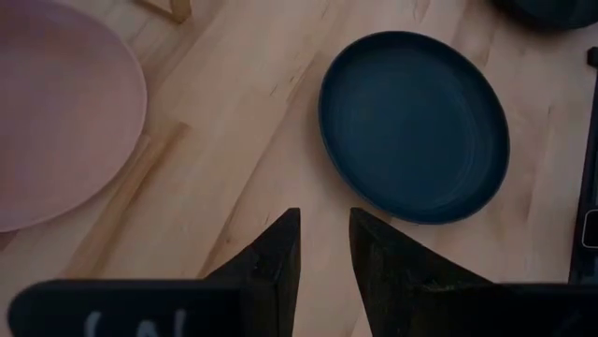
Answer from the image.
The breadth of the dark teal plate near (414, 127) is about 8 inches.
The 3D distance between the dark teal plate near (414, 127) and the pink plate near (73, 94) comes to 13 inches.
